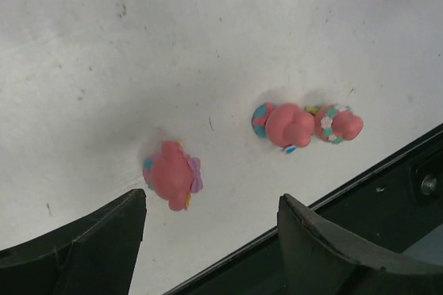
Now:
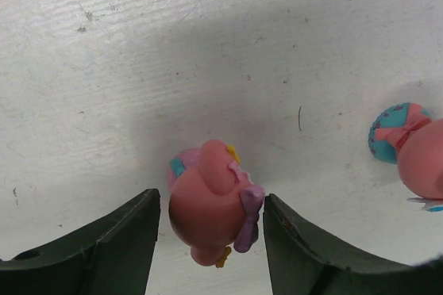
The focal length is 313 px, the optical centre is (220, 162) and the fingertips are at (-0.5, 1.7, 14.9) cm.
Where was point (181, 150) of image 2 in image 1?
[148, 155]
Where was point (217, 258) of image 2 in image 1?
[184, 202]
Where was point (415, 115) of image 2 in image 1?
[269, 107]
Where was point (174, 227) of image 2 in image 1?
[155, 192]
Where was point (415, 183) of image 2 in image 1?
[276, 140]
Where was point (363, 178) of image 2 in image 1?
[257, 150]
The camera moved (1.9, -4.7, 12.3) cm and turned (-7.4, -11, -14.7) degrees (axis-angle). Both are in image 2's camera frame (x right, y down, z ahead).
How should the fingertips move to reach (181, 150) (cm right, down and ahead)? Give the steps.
Match in image 1: (148, 155)
Lens distortion: small
Without the rotation = (148, 155) rotated by (7.4, 11, 14.7) degrees = (217, 105)
Disparity in y = 105 - 150 = -45 px
Pixels from centre = 105 - 162 = -57 px
Depth = (focal length × move down - pixels from centre × move ahead) / disparity = (313 × (-4.7) - (-57) × 12.3) / (-45) = (-1471.1 - (-701.1)) / (-45) = -770 / (-45) = 17.1 cm
Right of the camera = (x - centre x) × depth / focal length = (181 - 220) × 17.1 / 313 = -2.1 cm
Down from the camera = (y - centre y) × depth / focal length = (150 - 162) × 17.1 / 313 = -0.7 cm
Offset = (right, down, depth) - fingertips = (-2.1, -0.7, 17.1) - (-0.5, 1.7, 14.9) = (-1.6, -2.4, 2.2) cm
Would closing now pinch that exact spot? no
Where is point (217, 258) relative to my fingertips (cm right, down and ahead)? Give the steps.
Match in image 1: (184, 202)
Lens distortion: small
Without the rotation = (184, 202) rotated by (7.4, 11, 14.7) degrees = (240, 159)
Disparity in y = 159 - 258 = -99 px
Pixels from centre = 159 - 162 = -3 px
Depth = (focal length × move down - pixels from centre × move ahead) / disparity = (313 × (-4.7) - (-3) × 12.3) / (-99) = (-1471.1 - (-36.9)) / (-99) = -1434.2 / (-99) = 14.5 cm
Right of the camera = (x - centre x) × depth / focal length = (217 - 220) × 14.5 / 313 = -0.1 cm
Down from the camera = (y - centre y) × depth / focal length = (258 - 162) × 14.5 / 313 = 4.4 cm
Offset = (right, down, depth) - fingertips = (-0.1, 4.4, 14.5) - (-0.5, 1.7, 14.9) = (0.4, 2.7, -0.4) cm
Would closing now pinch that exact spot? maybe
